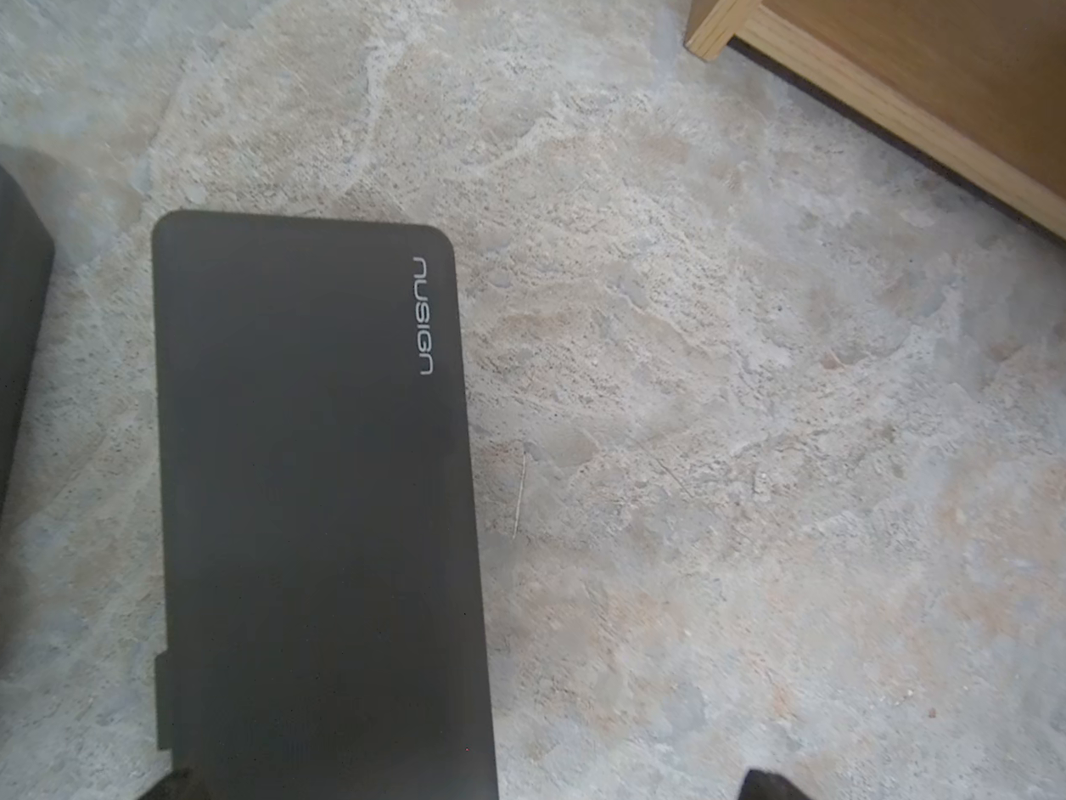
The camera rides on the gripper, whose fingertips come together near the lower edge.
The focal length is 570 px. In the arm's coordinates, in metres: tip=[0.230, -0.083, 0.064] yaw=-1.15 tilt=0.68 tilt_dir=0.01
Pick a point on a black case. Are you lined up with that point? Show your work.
Black case: pixel (322, 669)
Spot straight below the gripper: (434, 729)
Gap right in the picture ≈ -0.025 m
Gap up in the picture ≈ 0.013 m
Picture right, in the arm's axes = (cos(yaw), sin(yaw)) = (cos(-1.15), sin(-1.15)) = (0.408, -0.913)
Picture up, in the arm's axes = (-sin(yaw), cos(yaw)) = (0.913, 0.408)
Move = gap right × picture right + gap up × picture up = -0.025 × (0.408, -0.913) + 0.013 × (0.913, 0.408) = (0.002, 0.028) m
Target = tip + move = (0.230, -0.083) + (0.002, 0.028) = (0.232, -0.055) m
Length of the move = √(0.002² + 0.028²) = 0.028 m
Lined up (within 0.02 m)? 0.028 ≥ 0.02, so no
